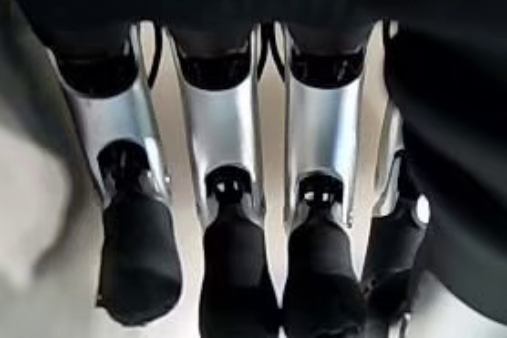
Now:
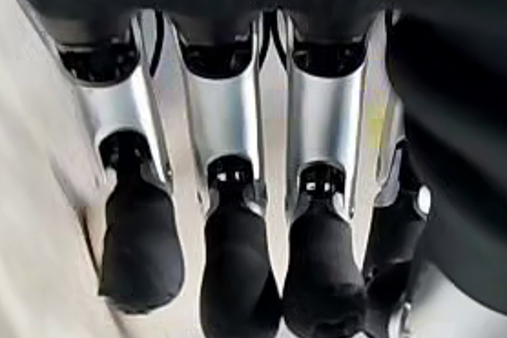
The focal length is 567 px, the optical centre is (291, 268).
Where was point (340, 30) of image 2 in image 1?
on the gripper
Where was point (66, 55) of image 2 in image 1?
on the gripper
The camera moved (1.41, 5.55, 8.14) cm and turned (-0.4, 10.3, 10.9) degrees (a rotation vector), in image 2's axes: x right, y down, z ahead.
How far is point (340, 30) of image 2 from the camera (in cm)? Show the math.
Match in image 1: it moves with the camera, so can't triangulate
Estimated depth: about 10.8 cm
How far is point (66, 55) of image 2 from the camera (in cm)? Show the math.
Match in image 1: it moves with the camera, so can't triangulate
Estimated depth: about 11.4 cm
